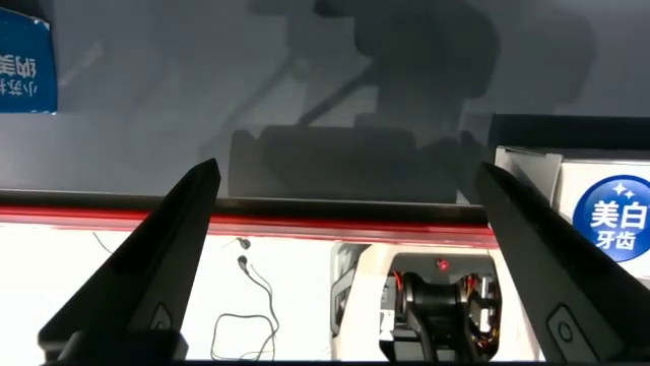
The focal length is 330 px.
[request] How far is the point at column 358, row 109 from me, looking through this camera? Reply in plain English.
[reply] Looking through the camera, the point at column 358, row 109 is about 14.9 centimetres away.
[request] camera to the point at column 27, row 28 distance pls
Reply in plain English.
[reply] The distance between the camera and the point at column 27, row 28 comes out to 14.2 centimetres.
[request] Can you tell how far the point at column 326, row 69 is from the camera? Reply in plain English.
[reply] The z-distance from the camera to the point at column 326, row 69 is 14.8 centimetres.
[request] What's the z-distance of the point at column 275, row 138 from the camera? Reply in plain English.
[reply] The z-distance from the camera to the point at column 275, row 138 is 15.3 centimetres.
[request] Camera distance of the point at column 548, row 106? Reply in plain English.
[reply] The point at column 548, row 106 sits 14.3 centimetres from the camera.
[request] What's the distance from my viewpoint to the point at column 586, row 60? Reply in plain English.
[reply] Relative to the camera, the point at column 586, row 60 sits at a depth of 13.8 centimetres.
